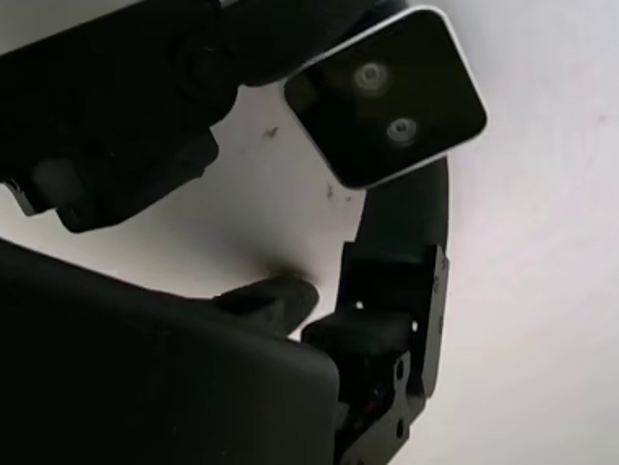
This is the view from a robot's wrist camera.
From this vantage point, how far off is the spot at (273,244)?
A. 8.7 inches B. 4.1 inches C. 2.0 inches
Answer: A. 8.7 inches
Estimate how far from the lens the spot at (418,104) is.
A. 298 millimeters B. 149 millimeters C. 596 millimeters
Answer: B. 149 millimeters
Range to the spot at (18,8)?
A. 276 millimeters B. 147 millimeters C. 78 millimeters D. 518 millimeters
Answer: B. 147 millimeters
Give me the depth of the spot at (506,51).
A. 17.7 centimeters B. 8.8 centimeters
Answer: A. 17.7 centimeters
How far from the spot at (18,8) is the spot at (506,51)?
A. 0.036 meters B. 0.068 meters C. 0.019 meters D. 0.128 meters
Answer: D. 0.128 meters
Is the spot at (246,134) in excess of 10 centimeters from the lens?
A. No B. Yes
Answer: B. Yes
